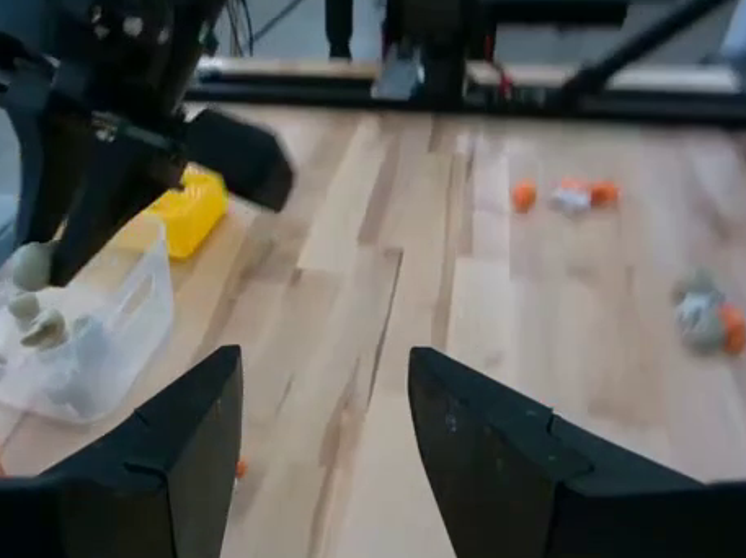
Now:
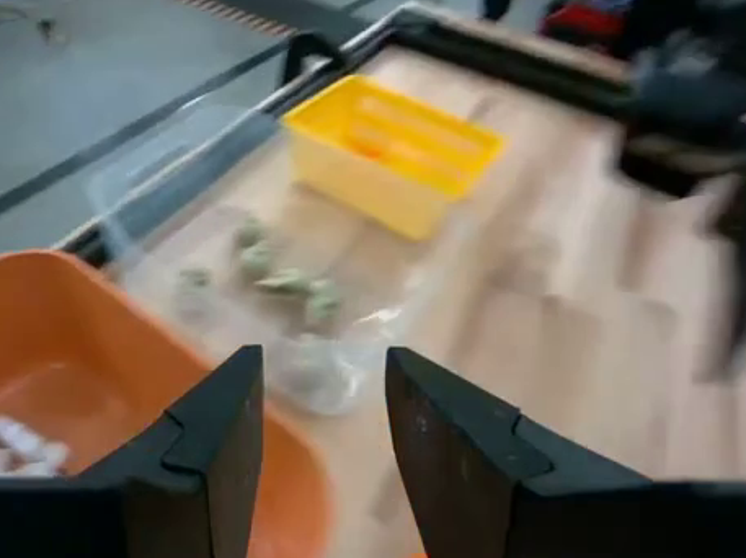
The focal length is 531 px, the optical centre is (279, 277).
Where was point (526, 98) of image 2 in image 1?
[292, 112]
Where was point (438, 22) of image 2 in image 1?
[217, 71]
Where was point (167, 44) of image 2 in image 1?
hidden
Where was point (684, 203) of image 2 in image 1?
[422, 160]
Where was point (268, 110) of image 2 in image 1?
hidden
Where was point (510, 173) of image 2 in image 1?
hidden
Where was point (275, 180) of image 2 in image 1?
hidden
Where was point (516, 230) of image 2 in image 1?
[273, 225]
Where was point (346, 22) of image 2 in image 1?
hidden
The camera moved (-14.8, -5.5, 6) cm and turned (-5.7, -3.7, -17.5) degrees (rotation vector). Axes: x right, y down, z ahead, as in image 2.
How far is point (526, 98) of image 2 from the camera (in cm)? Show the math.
Same point in image 1: (292, 112)
Lens distortion: small
With the camera's turn undone = (292, 112) rotated by (5.7, 3.7, 17.5) degrees = (386, 69)
Parallax in x = 386 - 526 = -140 px
Pixels from centre = 386 - 279 = 107 px
Depth = (focal length × move right - pixels from centre × move ahead) / parallax = (531 × (-14.8) - 107 × 6) / (-140) = (-7858.8 - 642) / (-140) = -8500.8 / (-140) = 60.7 cm
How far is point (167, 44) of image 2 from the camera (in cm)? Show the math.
Same point in image 1: hidden, so can't triangulate
Estimated depth ≈ 255.7 cm
